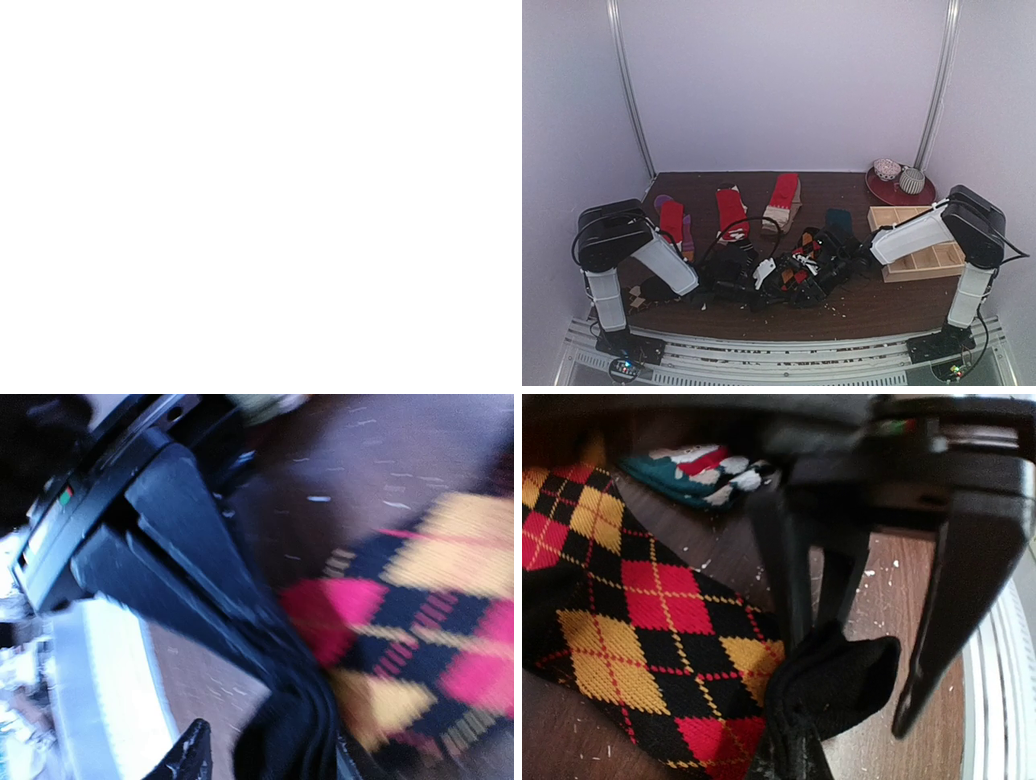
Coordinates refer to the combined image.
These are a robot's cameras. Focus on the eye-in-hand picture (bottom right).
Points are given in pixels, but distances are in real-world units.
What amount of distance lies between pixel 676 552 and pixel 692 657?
6.3 cm

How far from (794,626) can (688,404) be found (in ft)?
0.259

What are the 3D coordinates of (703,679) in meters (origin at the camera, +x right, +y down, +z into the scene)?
(-0.031, 0.032, 0.095)

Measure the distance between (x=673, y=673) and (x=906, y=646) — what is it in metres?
0.130

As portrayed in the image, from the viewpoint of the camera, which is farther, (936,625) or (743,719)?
(743,719)

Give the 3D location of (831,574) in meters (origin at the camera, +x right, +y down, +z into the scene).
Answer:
(0.021, -0.010, 0.124)

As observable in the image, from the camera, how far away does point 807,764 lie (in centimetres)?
6.5

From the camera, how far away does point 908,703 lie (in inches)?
2.80

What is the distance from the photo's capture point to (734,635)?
0.109 meters

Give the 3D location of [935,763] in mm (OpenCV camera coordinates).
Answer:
(82, 93, 113)

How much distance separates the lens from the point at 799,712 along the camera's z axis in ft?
0.284

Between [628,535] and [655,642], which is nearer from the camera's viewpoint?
[655,642]

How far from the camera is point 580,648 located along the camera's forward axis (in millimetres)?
81

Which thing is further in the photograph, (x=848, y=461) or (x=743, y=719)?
(x=743, y=719)

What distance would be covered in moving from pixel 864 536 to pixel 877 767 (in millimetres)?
111

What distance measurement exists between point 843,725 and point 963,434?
10.4 centimetres

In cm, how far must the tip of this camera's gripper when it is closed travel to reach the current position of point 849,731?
3.5

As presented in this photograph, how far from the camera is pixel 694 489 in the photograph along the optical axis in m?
0.150

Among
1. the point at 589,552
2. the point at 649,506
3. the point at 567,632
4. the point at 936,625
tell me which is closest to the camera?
the point at 936,625

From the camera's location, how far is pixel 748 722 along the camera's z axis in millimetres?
92

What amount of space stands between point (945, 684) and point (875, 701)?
81mm

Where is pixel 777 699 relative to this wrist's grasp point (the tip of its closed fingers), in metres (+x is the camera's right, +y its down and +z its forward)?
(-0.004, -0.016, -0.006)

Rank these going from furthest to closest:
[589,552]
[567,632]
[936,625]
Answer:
[589,552], [567,632], [936,625]

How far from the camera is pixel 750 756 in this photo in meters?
0.085

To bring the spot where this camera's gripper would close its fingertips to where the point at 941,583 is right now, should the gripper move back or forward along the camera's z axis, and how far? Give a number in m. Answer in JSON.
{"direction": "back", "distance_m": 0.037}

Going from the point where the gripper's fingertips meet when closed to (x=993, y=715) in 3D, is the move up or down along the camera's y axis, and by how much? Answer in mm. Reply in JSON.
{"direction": "down", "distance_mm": 35}

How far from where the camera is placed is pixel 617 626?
9.2 cm
